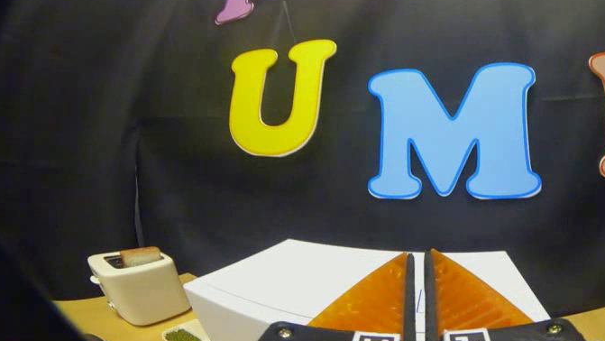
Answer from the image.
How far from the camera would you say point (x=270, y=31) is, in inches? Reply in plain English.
Depth: 28.3 inches.
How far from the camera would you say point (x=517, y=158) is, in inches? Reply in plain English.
Depth: 15.9 inches.
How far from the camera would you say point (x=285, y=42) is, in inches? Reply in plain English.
Depth: 27.0 inches.
